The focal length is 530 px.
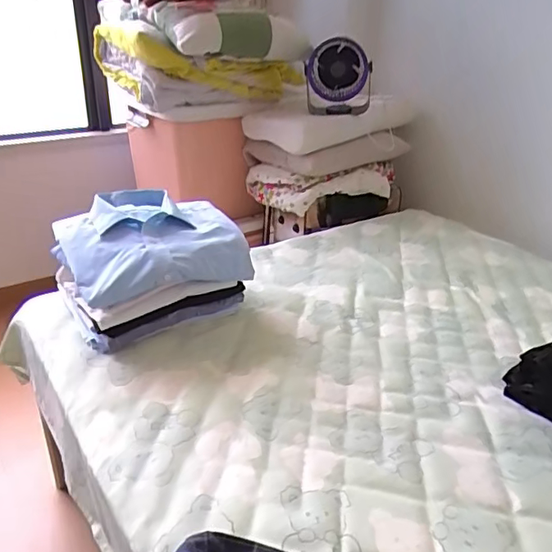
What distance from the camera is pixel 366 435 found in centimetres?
77.6

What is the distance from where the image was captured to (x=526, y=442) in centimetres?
77.1

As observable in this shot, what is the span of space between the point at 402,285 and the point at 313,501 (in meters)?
0.660

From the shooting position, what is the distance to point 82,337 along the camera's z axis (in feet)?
3.064

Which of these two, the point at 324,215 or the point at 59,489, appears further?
the point at 324,215

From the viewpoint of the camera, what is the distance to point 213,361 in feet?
2.992

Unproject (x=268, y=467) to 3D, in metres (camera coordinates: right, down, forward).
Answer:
(-0.010, 0.254, 0.701)

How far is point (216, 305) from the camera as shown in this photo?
1.007 meters

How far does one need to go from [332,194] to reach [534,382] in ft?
2.966

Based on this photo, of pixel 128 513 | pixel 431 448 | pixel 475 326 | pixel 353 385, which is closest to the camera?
pixel 128 513

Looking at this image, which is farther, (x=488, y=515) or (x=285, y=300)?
(x=285, y=300)

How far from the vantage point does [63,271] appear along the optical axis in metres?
0.987

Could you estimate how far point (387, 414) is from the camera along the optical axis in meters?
0.821

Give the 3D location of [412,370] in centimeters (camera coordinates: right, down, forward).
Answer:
(23.9, 16.5, 92.1)

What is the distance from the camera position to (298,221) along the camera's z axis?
1.628 metres

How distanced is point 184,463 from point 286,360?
0.954 feet

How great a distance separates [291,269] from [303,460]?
0.609 metres

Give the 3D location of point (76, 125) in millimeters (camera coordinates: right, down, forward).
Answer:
(-748, -566, 1978)

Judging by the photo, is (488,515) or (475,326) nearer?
(488,515)

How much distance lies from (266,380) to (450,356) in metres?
0.355

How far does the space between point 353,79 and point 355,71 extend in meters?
0.032

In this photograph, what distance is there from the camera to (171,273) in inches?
35.20

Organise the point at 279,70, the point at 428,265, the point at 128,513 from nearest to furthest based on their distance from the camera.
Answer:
the point at 128,513, the point at 428,265, the point at 279,70
